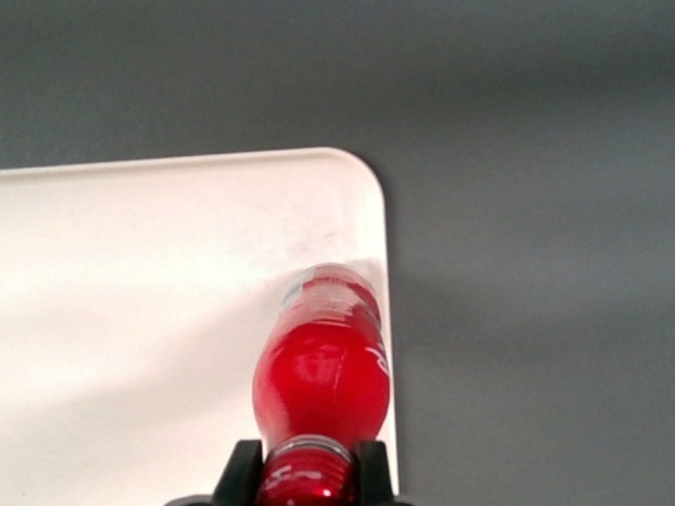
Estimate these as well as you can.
how far is the tray near (89, 353) from the bottle near (321, 369) in real life
Use cm. Round it. Digits only. 22
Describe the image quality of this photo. The photo is a little soft and grainy, with the pale surface on the left looking very bright.
Is the point at (508, 146) less than 60 cm out from the lens? Answer yes or no. yes
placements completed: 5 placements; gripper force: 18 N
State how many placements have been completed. 5 placements have been completed.
What is the depth value of the tray near (89, 353)? Use cm. Round it. Digits only. 34
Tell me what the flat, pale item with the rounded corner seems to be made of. It seems to be made of smooth, hard plastic.
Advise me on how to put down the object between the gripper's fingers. Keep it upright and let go only once its base rests firmly on a flat surface, so it doesn't tip over.
